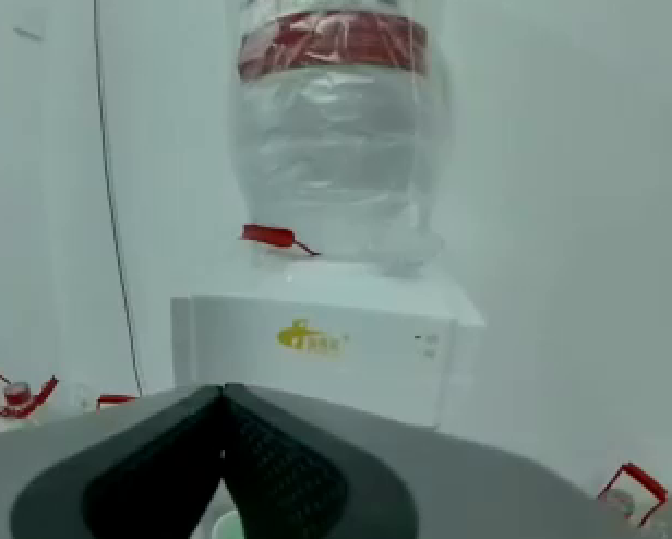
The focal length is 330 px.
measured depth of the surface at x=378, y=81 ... 30.1 cm
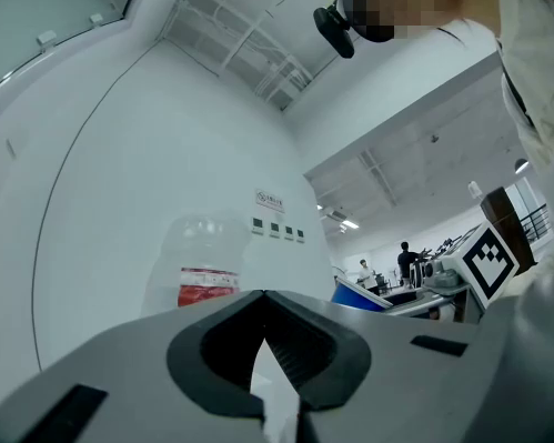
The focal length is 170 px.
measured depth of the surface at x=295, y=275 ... 110.5 cm
